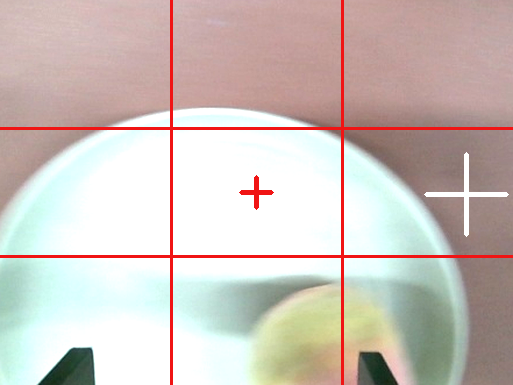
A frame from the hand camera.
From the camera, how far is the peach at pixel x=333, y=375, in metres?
Approximately 0.172 meters
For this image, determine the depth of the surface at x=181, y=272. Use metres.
Approximately 0.226 meters
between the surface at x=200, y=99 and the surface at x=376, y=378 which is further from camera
The surface at x=200, y=99
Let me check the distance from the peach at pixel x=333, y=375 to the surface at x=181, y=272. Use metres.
Approximately 0.091 meters
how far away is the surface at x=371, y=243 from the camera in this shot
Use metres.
Approximately 0.213 meters
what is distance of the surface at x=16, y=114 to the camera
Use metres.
Approximately 0.214 meters
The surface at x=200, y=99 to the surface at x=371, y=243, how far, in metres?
Approximately 0.105 meters
